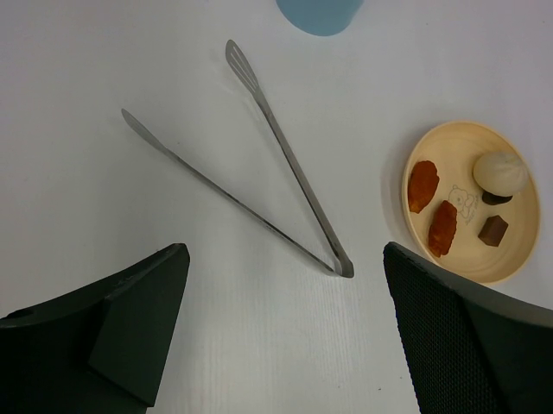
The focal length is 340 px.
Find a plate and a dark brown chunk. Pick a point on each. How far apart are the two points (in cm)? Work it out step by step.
Plate: at (454, 146), depth ≈ 42.5 cm
Dark brown chunk: at (494, 228), depth ≈ 40.6 cm
Gap in the image plane ≈ 11.1 cm
Depth gap = 42.5 - 40.6 = 1.9 cm
Straight-line distance = √(gap in the image plane² + depth gap²) = √(11.1² + 1.9²) = 11.3 cm
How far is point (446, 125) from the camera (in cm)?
40.2
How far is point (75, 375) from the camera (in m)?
0.073
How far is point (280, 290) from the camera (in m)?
0.344
